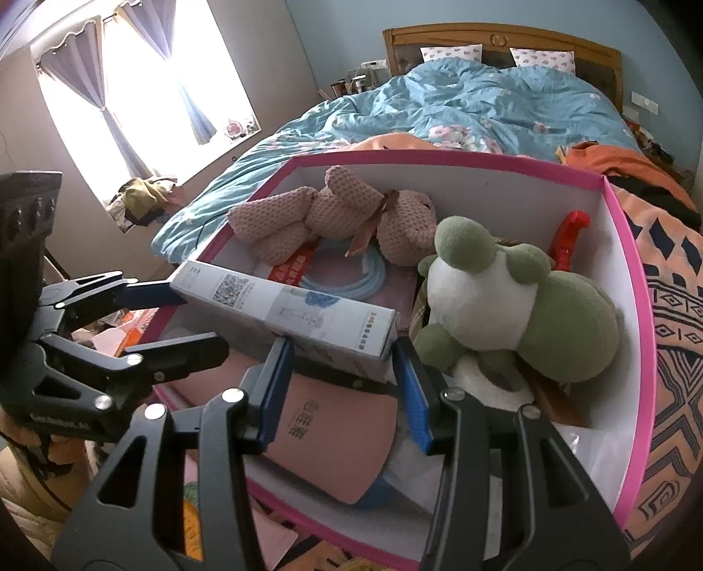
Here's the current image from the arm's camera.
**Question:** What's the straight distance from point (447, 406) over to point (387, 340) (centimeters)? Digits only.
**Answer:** 4.1

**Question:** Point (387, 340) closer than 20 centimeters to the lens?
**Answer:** Yes.

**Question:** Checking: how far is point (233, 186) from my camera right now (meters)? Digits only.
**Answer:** 0.863

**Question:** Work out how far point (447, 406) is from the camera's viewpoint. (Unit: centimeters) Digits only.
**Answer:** 7.0

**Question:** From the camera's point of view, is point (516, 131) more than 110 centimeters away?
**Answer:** No.

